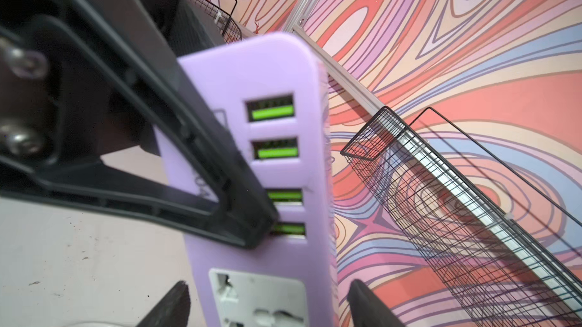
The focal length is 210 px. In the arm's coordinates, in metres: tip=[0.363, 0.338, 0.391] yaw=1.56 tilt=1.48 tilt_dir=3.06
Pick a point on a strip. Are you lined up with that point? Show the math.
Strip: pixel (262, 111)
Where the gripper would land if lowered straight down: below the picture
Offset right in the picture: about -0.046 m
Offset up in the picture: about 0.005 m
Picture right, in the arm's axes = (cos(yaw), sin(yaw)) = (cos(1.56), sin(1.56)) = (0.011, 1.000)
Picture up, in the arm's axes = (-sin(yaw), cos(yaw)) = (-1.000, 0.011)
Move = offset right * picture right + offset up * picture up = -0.046 * (0.011, 1.000) + 0.005 * (-1.000, 0.011) = (-0.006, -0.046) m
New position = tip + move = (0.363, 0.338) + (-0.006, -0.046) = (0.357, 0.292) m
Length of the move = sqrt((-0.006)^2 + (-0.046)^2) = 0.046 m
Lined up (within 0.02 m)? 0.046 >= 0.02, so no
